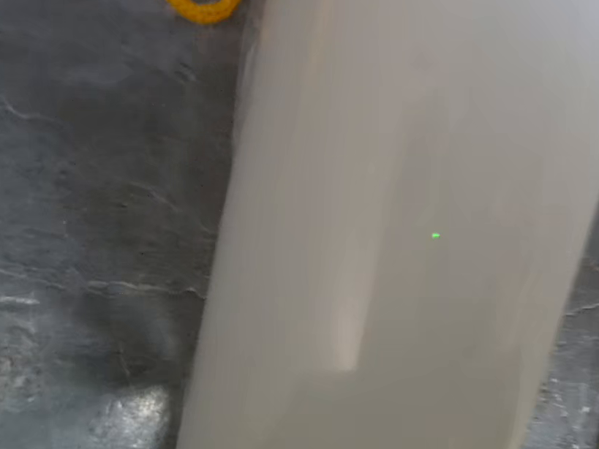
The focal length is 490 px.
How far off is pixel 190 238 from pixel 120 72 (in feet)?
0.117

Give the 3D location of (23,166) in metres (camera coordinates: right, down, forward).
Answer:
(-0.054, -0.011, 0.110)

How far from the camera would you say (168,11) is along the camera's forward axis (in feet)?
0.359

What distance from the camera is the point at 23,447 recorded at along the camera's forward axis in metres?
0.122

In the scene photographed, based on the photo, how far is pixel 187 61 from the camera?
112 millimetres

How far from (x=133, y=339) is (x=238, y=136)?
5.1 cm

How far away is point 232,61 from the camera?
11.4 centimetres

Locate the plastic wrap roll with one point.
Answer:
(398, 285)

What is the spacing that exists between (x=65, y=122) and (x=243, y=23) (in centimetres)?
4.2

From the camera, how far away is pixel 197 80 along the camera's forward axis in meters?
0.113

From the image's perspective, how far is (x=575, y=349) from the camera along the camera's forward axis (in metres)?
0.156

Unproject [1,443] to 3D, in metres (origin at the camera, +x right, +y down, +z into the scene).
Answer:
(-0.066, 0.046, 0.121)

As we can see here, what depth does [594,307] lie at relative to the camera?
154mm

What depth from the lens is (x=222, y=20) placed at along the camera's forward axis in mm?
112

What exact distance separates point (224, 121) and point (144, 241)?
3.1 centimetres
